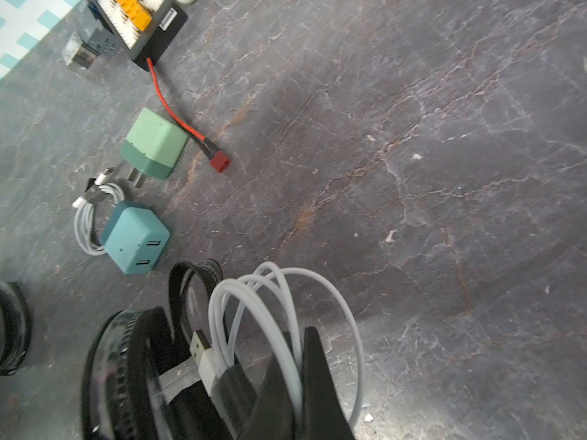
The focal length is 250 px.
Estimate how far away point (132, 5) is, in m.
0.247
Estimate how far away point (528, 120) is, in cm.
13.2
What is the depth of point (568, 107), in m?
0.127
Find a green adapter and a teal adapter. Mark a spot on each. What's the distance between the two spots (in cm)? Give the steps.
Green adapter: pixel (155, 140), depth ~ 20.5 cm
Teal adapter: pixel (136, 236), depth ~ 19.8 cm
Offset in the image plane ~ 7.3 cm
Depth offset = 20.5 - 19.8 = 0.7 cm
Straight-line distance = sqrt(offset in the image plane**2 + depth offset**2) = sqrt(7.3**2 + 0.7**2) = 7.3 cm
